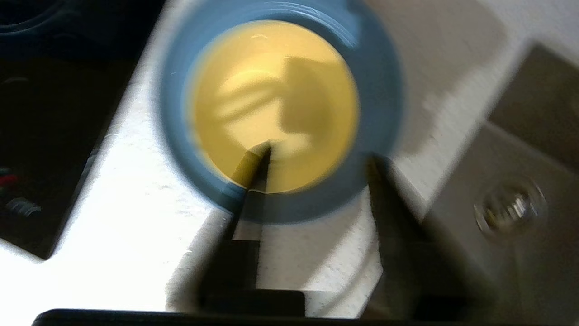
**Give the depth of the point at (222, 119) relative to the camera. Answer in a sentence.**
The point at (222, 119) lies at roughly 23.1 centimeters from the camera.

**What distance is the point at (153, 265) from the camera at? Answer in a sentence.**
The photo places the point at (153, 265) at a depth of 26.0 centimeters.

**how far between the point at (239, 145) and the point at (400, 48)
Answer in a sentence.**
The vector from the point at (239, 145) to the point at (400, 48) has a length of 16.3 centimeters.

